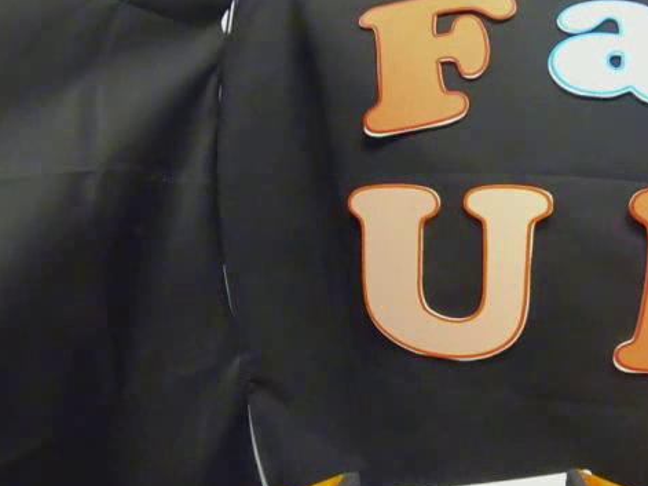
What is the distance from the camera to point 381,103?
0.724 meters

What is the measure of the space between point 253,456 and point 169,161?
688 mm

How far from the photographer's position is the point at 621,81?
1.697ft

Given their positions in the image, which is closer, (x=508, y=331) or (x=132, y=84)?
(x=508, y=331)

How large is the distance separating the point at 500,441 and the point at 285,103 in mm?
812

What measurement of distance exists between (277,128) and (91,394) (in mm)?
619

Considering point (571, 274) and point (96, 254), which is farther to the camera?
point (96, 254)

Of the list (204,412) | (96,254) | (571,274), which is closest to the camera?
(571,274)

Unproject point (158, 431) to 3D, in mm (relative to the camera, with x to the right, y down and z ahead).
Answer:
(-311, 344, 662)

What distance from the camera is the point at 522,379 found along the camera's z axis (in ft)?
1.974

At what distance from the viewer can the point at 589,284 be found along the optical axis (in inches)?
21.49

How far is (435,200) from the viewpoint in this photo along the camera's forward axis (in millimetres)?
674

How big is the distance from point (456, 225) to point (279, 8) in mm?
678

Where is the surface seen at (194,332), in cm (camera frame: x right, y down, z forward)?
(-24.9, 17.6, 78.2)

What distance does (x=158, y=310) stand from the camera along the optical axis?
0.720 meters

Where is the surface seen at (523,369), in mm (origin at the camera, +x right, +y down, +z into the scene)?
(303, 223, 600)

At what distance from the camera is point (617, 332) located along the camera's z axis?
52.1cm

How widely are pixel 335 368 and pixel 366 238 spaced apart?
288 mm

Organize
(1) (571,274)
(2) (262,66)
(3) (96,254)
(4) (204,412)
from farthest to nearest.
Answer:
(2) (262,66)
(4) (204,412)
(3) (96,254)
(1) (571,274)

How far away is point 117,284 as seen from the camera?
2.152ft

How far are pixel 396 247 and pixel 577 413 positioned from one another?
429 millimetres

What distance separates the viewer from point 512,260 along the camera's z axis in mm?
608

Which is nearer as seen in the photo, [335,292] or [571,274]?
[571,274]
